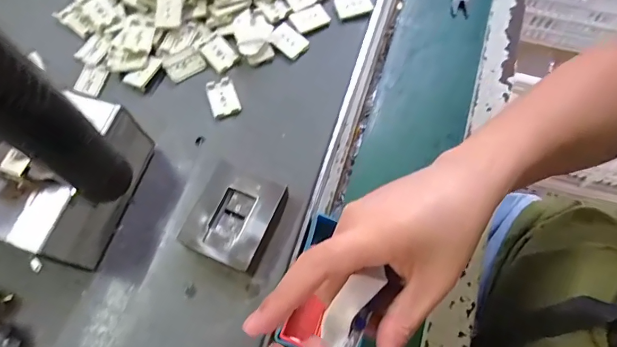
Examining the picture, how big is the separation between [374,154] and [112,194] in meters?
0.263

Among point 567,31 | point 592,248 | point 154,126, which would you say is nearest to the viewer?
point 592,248

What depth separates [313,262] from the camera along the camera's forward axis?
0.676 feet

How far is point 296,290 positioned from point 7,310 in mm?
289

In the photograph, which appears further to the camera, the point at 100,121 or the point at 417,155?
the point at 417,155

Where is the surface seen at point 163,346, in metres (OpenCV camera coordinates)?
(-0.117, 0.140, 0.338)

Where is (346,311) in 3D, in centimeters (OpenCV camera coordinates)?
(2.1, 7.5, 22.7)

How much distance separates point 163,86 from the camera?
16.70 inches

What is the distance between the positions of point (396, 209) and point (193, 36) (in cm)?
31.8

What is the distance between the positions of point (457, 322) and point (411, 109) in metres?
0.216

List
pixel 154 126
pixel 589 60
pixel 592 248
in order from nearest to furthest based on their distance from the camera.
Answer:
pixel 589 60, pixel 592 248, pixel 154 126

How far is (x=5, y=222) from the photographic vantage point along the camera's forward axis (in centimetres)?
29.9

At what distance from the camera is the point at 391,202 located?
0.238 m

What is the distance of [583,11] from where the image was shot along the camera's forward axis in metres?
0.881

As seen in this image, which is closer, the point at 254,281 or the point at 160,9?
the point at 254,281

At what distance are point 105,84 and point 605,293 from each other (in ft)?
1.609

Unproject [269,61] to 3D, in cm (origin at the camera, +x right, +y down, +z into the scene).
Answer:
(-4.0, -11.6, 43.2)

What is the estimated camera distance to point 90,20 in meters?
0.447

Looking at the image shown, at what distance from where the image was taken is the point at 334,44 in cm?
44.0

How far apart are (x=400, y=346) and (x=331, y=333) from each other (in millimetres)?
38

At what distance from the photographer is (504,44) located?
473 mm

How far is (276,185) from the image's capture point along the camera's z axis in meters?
0.365

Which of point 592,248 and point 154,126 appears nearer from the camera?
point 592,248
